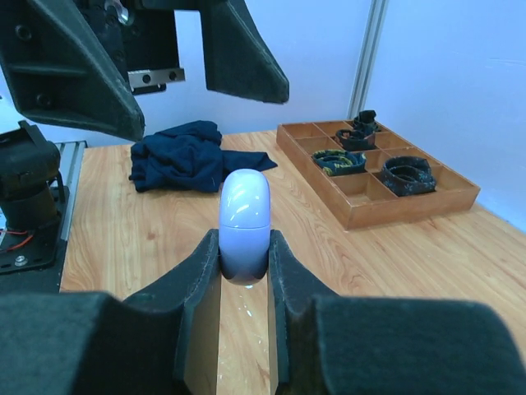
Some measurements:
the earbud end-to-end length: 0.045 m
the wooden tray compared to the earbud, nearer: the earbud
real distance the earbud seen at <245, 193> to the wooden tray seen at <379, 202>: 0.437 m
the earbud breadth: 0.019 m
